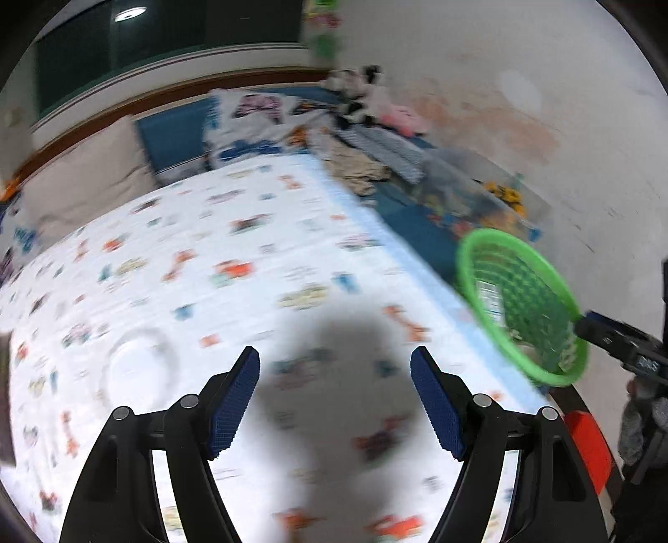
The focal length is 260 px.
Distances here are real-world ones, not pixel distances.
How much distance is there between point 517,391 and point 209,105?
1.247 metres

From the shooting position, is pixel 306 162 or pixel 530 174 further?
pixel 530 174

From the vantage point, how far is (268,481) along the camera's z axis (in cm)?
14.2

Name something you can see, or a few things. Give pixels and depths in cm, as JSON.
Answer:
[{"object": "basket", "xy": [521, 301], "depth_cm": 39.5}, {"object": "patterned bedsheet", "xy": [208, 272], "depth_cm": 25.8}]

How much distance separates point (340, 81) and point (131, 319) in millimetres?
1322

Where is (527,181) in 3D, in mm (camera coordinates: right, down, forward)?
(714, -378, 688)

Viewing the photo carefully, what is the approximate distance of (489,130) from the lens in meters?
0.723

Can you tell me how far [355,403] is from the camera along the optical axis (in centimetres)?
19.0

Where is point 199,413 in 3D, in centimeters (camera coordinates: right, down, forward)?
(-4.1, 4.0, 6.4)

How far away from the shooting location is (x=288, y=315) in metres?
0.235

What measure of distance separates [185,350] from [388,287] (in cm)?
21.2

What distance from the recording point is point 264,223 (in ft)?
1.042

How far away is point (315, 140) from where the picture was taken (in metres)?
0.950

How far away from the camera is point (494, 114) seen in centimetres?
67.0

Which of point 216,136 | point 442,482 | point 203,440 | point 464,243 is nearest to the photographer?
point 203,440

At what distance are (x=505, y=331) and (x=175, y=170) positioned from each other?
1244 millimetres

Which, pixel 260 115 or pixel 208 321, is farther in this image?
pixel 260 115

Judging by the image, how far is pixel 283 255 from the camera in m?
0.284
